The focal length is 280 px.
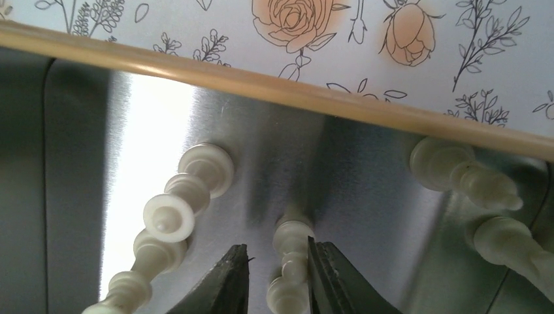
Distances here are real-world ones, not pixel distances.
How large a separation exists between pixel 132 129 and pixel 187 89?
0.080 feet

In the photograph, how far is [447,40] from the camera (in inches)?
3.61

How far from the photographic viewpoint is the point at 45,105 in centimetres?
9.6

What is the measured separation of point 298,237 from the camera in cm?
10.2

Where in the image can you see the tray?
[261, 82]

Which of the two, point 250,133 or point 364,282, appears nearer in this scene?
point 364,282

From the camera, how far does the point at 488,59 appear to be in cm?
9.3

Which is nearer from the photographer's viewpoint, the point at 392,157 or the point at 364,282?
the point at 364,282

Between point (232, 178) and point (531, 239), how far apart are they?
3.99 inches

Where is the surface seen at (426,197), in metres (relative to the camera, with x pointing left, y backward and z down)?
(-0.054, -0.101, 0.014)

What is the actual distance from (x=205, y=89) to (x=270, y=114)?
0.92 inches

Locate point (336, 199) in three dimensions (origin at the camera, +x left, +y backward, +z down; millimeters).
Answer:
(-21, -102, 14)

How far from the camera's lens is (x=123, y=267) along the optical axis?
0.113 meters

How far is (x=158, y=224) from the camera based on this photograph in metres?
0.063

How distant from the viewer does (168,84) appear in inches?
3.68

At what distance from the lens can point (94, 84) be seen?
0.307 feet

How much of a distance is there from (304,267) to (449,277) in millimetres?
61
